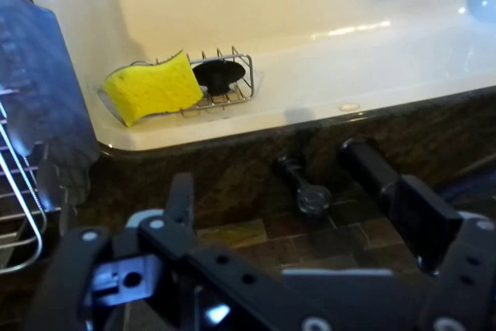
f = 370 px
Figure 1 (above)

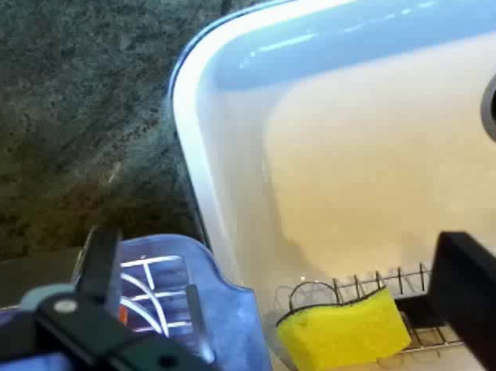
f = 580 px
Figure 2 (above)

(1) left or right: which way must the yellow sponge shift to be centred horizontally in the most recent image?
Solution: left
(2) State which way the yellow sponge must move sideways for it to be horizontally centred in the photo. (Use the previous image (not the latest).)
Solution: right
